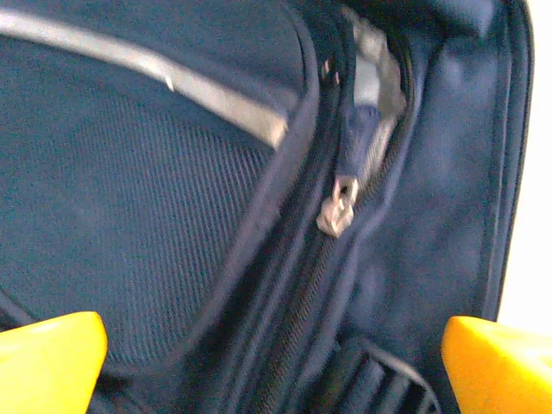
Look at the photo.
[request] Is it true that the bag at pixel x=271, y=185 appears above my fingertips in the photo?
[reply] yes
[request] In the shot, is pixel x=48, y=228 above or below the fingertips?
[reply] above
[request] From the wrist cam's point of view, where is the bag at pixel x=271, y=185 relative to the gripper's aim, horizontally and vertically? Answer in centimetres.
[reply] left by 0.1, then up by 3.0
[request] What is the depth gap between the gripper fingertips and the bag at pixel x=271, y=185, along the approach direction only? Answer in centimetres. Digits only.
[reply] 3.4
